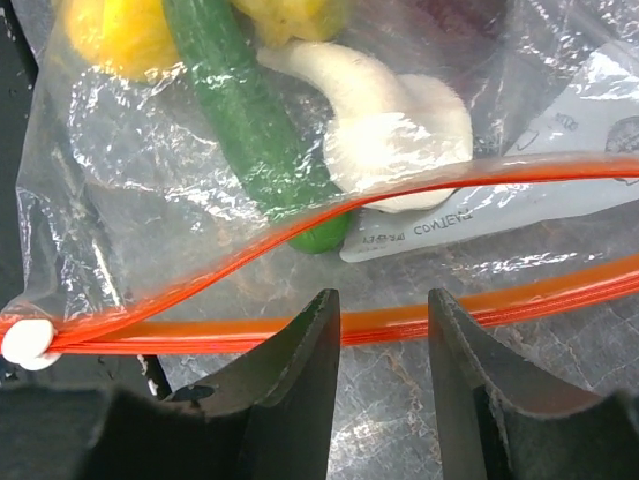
**What's the white slider at pixel [28, 342]'s width? Give it in mm.**
~16 millimetres

**Tell me the distance from the viewpoint to the green cucumber at pixel [248, 113]. Give it in mm.**
~178 millimetres

**Measure how far the green cucumber at pixel [248, 113] and the white slider at pixel [28, 342] are from each other. Give it in mm.**
~104 millimetres

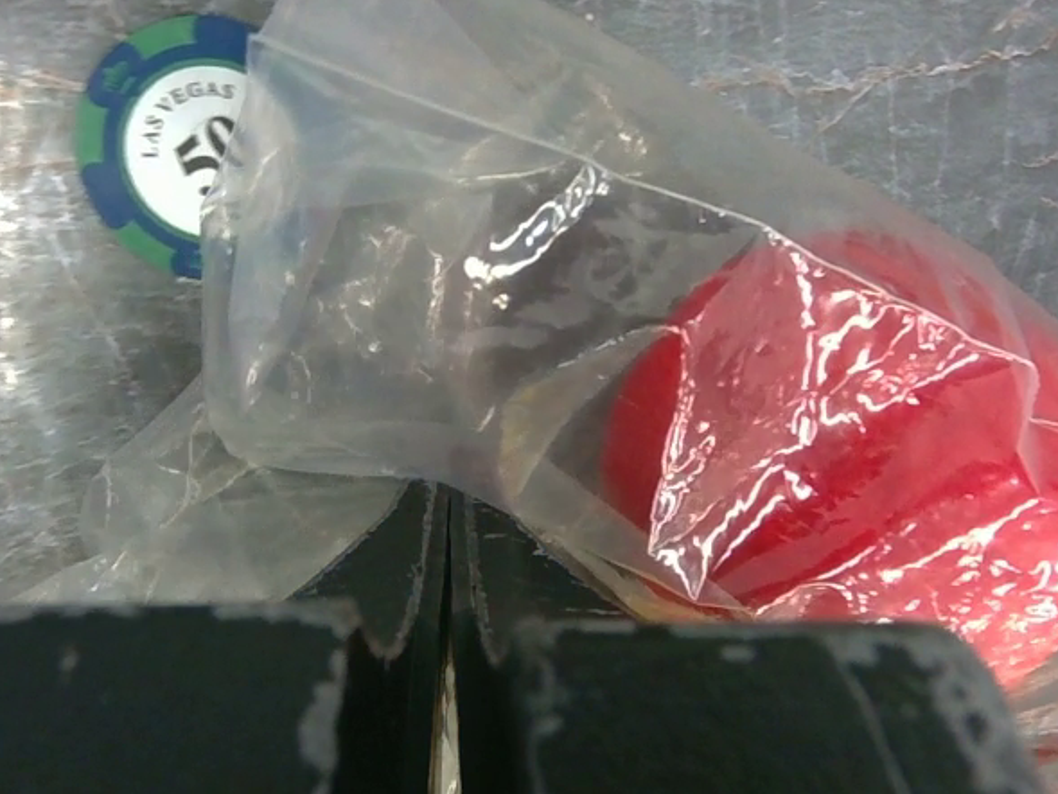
**Tell me the distance from the viewpoint to the red fruit at pixel [893, 460]. Give it in mm.**
~124 millimetres

**Measure how far the poker chip at pixel [158, 139] and the red fruit at pixel [893, 460] are from each other. Give it in mm.**
~125 millimetres

